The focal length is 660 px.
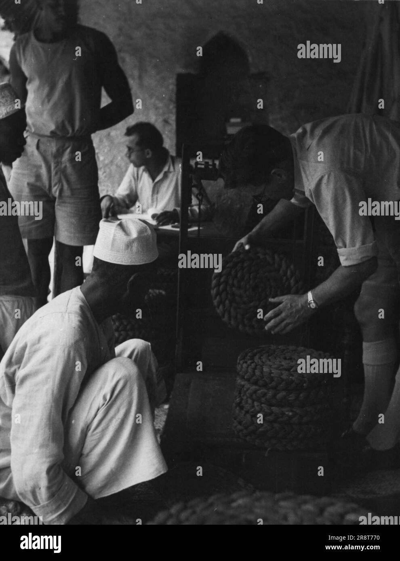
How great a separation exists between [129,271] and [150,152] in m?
0.78

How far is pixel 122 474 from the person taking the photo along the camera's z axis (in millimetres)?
2887

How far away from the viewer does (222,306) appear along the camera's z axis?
10.8 ft

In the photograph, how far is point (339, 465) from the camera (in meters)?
3.28

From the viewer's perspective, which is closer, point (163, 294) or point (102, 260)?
point (102, 260)

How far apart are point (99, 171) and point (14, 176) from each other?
0.40 meters

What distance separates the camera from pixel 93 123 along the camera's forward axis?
10.4 ft

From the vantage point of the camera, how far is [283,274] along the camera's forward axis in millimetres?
3236

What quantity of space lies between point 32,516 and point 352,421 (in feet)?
5.35

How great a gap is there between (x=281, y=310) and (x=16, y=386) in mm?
1281

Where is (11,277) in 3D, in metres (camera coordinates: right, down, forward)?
(-0.91, -0.02, 3.17)

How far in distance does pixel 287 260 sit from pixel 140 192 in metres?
0.80

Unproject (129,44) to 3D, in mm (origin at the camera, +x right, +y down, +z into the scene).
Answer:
(-336, -1118, 3115)

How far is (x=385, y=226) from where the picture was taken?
315 cm

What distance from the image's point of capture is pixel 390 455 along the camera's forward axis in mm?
3336

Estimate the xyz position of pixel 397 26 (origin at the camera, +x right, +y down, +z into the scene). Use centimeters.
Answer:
(95, -122, 316)

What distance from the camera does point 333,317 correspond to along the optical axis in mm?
3332

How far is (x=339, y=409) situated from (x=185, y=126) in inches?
64.0

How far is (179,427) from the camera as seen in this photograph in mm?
3268
